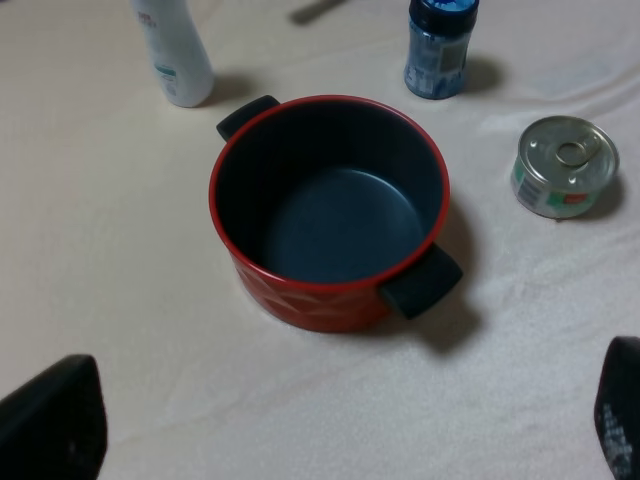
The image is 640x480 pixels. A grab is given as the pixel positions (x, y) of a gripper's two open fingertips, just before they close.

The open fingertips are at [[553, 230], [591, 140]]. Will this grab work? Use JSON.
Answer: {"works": true}

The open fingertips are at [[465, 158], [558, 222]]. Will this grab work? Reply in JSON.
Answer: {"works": false, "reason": "finger_hits_object"}

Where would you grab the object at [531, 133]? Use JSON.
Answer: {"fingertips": [[497, 155], [618, 201]]}

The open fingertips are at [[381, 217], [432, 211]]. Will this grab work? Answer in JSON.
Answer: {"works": false, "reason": "too_narrow"}

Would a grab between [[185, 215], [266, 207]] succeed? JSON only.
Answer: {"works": true}

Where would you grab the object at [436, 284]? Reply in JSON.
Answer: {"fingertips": [[354, 217], [459, 211]]}

